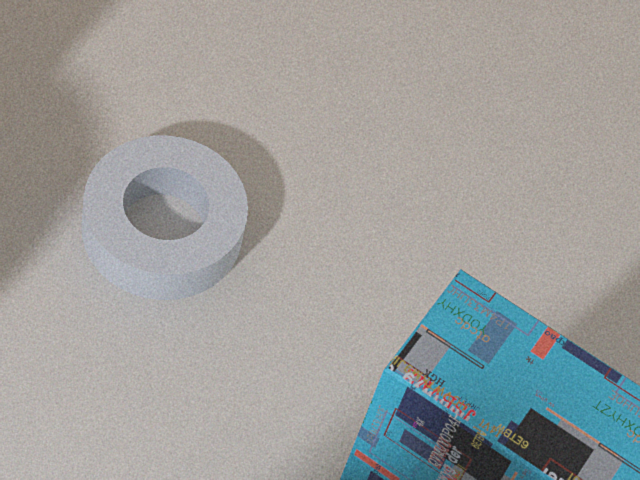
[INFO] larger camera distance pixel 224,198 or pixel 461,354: pixel 224,198
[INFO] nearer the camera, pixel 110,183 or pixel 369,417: pixel 369,417
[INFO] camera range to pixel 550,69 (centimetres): 74.0
